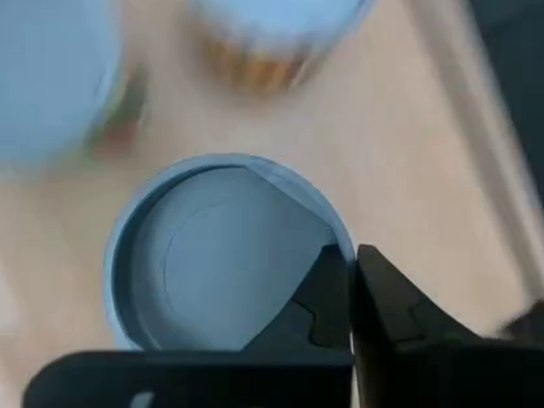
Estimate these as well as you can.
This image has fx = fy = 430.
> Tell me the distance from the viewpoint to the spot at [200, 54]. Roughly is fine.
Its depth is about 17 cm.
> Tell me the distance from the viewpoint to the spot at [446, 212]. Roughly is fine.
Its depth is about 19 cm.
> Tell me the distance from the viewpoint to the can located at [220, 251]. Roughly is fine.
Its depth is about 11 cm.
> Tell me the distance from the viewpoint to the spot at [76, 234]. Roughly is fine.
Its depth is about 22 cm.
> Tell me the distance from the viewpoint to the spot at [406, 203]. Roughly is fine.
Its depth is about 18 cm.
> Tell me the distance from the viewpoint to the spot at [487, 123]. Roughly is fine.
Its depth is about 23 cm.
